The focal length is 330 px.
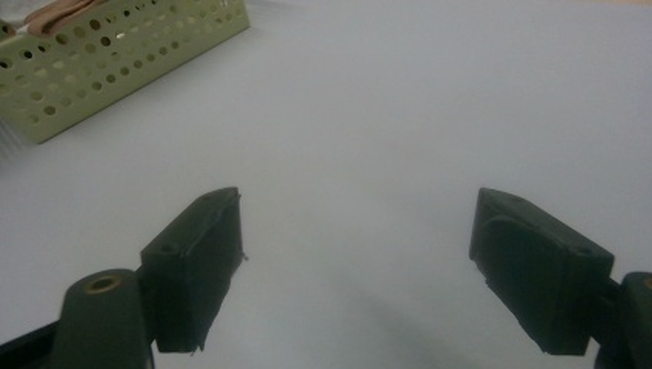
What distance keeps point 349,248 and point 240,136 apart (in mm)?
136

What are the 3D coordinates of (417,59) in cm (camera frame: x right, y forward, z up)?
(8.2, 29.5, 11.3)

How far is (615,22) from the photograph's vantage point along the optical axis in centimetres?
28.0

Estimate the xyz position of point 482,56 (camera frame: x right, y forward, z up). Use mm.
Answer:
(133, 281, 110)

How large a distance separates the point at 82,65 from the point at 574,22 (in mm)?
446

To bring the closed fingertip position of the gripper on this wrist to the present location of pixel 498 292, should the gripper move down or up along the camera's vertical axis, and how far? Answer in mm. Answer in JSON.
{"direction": "down", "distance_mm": 19}

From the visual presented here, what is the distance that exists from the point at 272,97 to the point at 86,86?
18.3 centimetres

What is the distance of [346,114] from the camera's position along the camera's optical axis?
0.256 meters

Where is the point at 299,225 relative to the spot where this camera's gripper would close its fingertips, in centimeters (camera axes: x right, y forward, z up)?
(-2.4, 8.0, -1.4)

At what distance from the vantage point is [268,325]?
155mm

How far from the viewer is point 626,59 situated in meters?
0.243

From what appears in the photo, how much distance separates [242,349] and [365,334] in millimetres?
56

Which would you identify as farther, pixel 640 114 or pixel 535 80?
pixel 535 80

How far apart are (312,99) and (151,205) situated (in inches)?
5.83

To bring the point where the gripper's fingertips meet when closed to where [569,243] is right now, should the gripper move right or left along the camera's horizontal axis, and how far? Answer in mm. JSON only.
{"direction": "right", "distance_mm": 41}

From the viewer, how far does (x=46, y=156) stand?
0.290 metres

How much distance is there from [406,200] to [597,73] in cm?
18.1

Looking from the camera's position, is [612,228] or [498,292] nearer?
[498,292]

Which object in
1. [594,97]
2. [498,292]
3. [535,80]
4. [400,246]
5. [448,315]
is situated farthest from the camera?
[535,80]

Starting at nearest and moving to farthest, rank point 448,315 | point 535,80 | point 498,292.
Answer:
point 498,292
point 448,315
point 535,80

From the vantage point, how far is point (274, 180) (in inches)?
8.69

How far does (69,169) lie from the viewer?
10.62 inches

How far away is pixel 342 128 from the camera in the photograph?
24.6 cm

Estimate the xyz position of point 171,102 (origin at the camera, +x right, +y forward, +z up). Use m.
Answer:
(-0.147, 0.318, 0.080)

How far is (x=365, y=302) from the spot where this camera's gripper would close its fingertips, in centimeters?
6.3

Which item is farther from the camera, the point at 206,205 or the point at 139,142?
the point at 139,142

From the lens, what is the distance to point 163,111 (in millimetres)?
309
